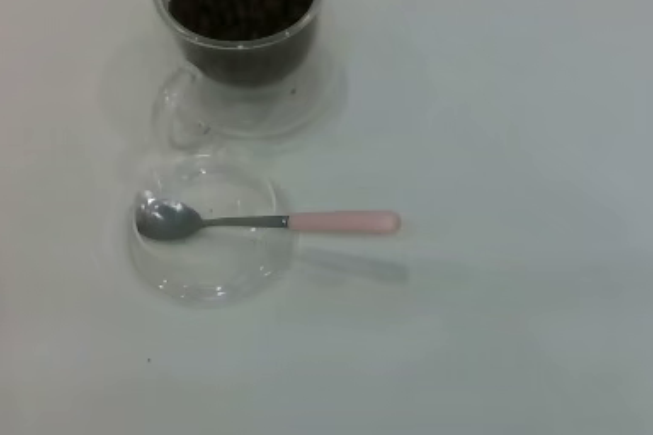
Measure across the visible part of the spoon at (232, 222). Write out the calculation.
Physical span ≈ 13.5 cm
Opposite edges: (134, 217), (392, 232)
Span in pixels = √((392 − 134)² + (232 − 217)²) = 258 px
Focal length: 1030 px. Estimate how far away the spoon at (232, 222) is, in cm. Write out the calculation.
Distance = focal length × physical span ÷ span in pixels = 1030 × 13.5 ÷ 258 = 53.9 cm
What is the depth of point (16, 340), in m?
0.504
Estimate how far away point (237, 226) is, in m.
0.541
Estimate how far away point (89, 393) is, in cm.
49.6
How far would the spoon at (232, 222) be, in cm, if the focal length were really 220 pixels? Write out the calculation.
Distance = focal length × physical span ÷ span in pixels = 220 × 13.5 ÷ 258 = 11.5 cm
